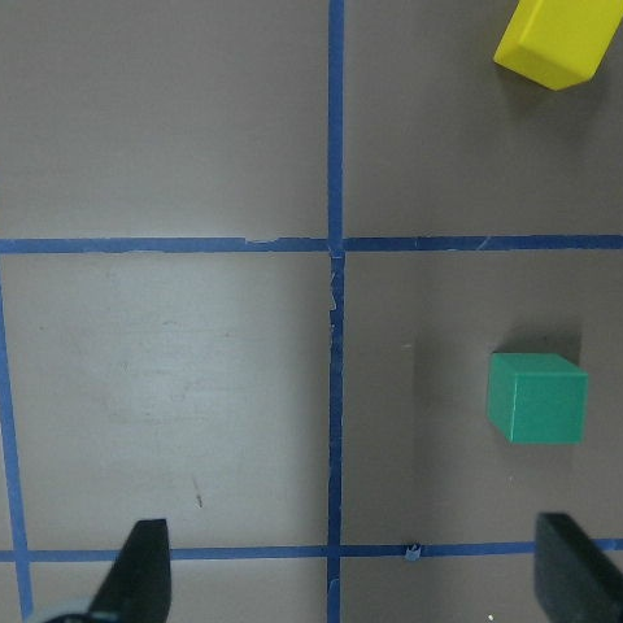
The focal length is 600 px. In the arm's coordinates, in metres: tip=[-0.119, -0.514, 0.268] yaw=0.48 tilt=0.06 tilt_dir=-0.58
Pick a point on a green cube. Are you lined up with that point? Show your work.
Green cube: at (536, 395)
Going straight down, the gripper lands at: (309, 330)
Offset right in the image ≈ 0.146 m
Offset up in the image ≈ -0.038 m
Image right, in the arm's axes = (cos(yaw), sin(yaw)) = (cos(0.48), sin(0.48)) = (0.887, 0.462)
Image up, in the arm's axes = (-sin(yaw), cos(yaw)) = (-0.462, 0.887)
Move = offset right * image right + offset up * image up = 0.146 * (0.887, 0.462) + (-0.038) * (-0.462, 0.887) = (0.147, 0.034) m
Goal = tip + move = (-0.119, -0.514) + (0.147, 0.034) = (0.028, -0.480) m
Length of the move = sqrt(0.147^2 + 0.034^2) = 0.151 m
Lined up (within 0.02 m)? 0.151 >= 0.02, so no
